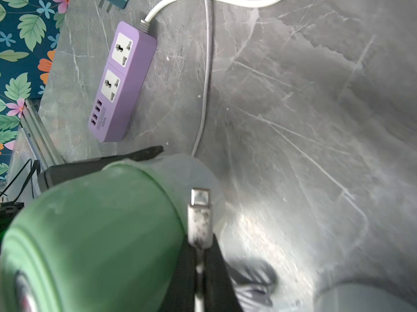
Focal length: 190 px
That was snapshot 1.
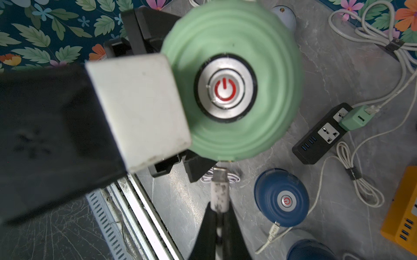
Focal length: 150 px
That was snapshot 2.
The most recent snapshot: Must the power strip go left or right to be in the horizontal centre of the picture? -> Left
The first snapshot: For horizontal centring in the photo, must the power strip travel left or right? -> Right
